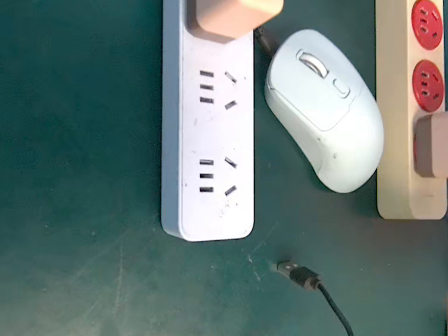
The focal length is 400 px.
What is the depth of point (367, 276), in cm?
28.9
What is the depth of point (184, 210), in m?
0.190
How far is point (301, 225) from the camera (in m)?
0.260
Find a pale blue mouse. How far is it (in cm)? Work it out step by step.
Pixel: (326, 116)
Edges: (282, 43), (372, 174)
Span in the image = √((372 − 282)² + (174 − 43)²) = 159 px
Physical span ≈ 9.5 cm
Distance from the camera = focal length × physical span ÷ span in the image = 400 × 9.5 ÷ 159 = 23.9 cm
